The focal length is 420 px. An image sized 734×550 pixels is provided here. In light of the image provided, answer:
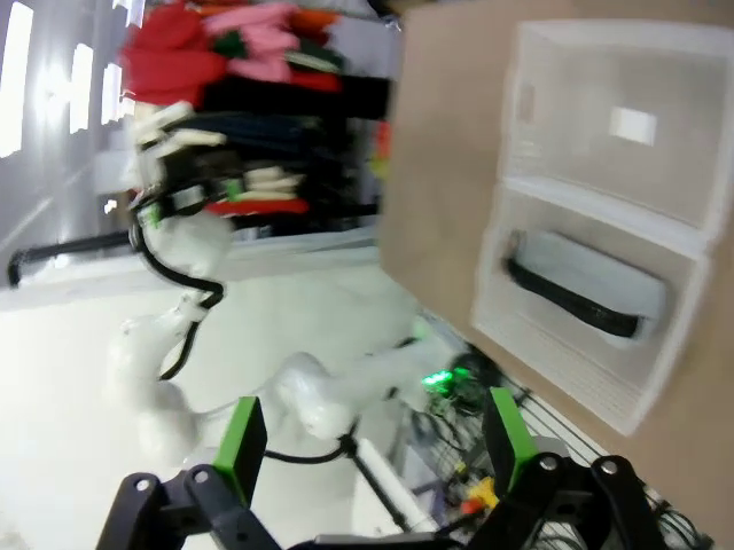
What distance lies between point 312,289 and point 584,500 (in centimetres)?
191.1

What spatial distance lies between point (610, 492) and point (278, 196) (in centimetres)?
190.2

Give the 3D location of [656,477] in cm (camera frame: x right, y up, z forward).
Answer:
(36.7, -24.8, 39.7)

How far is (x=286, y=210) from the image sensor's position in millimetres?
1963

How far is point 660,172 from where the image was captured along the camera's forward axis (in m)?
0.371

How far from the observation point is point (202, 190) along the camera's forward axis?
487 millimetres

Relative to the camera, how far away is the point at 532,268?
535 millimetres

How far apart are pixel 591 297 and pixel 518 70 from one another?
300 millimetres

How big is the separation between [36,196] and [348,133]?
248.7cm

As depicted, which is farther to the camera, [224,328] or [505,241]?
[224,328]

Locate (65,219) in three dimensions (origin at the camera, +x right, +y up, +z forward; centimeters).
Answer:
(-273.4, 57.3, 303.9)

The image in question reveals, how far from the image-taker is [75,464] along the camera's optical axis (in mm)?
1621

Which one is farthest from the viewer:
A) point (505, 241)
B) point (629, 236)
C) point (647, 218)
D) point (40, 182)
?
point (40, 182)

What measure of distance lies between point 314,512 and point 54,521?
5.530 ft

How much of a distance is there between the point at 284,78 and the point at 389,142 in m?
0.909

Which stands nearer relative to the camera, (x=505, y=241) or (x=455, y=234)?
(x=505, y=241)

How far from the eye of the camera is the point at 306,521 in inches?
93.70

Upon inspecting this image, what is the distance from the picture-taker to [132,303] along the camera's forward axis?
1.535 m

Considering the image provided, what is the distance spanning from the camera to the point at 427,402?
0.972 meters

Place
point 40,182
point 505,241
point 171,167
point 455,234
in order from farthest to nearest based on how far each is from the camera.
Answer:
point 40,182, point 455,234, point 505,241, point 171,167

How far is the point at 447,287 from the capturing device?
76.6 centimetres

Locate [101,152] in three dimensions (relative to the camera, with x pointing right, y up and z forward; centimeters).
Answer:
(-296.5, 144.3, 381.0)

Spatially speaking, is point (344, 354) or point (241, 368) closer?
point (241, 368)
